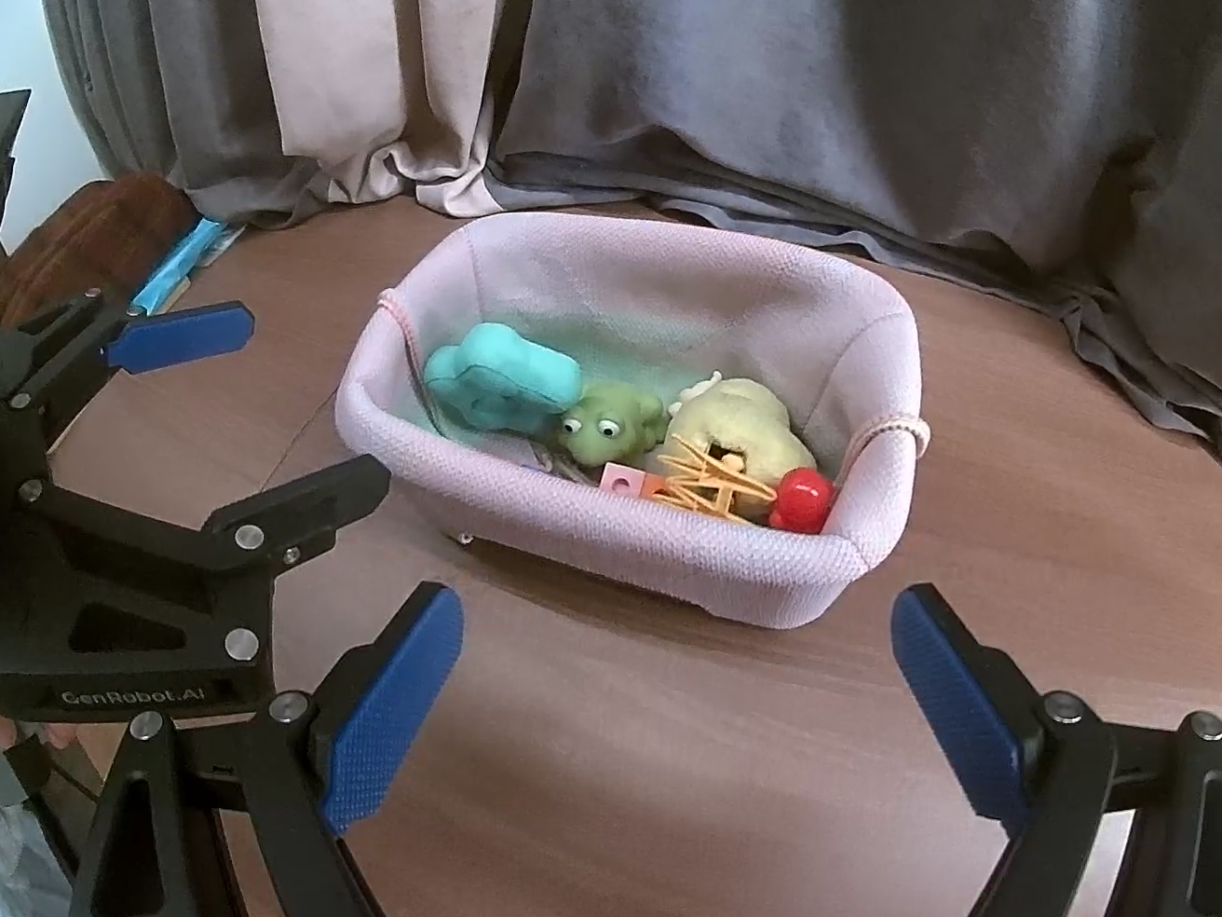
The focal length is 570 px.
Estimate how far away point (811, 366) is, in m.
0.25
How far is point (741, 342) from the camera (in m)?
0.28
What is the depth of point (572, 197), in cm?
48.5
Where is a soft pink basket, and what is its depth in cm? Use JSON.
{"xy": [681, 302], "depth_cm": 27.8}
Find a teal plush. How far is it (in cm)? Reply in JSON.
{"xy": [505, 382], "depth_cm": 23.7}
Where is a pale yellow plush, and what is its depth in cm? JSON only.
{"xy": [738, 416], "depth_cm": 22.2}
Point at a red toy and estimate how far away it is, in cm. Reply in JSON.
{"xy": [805, 495], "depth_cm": 19.7}
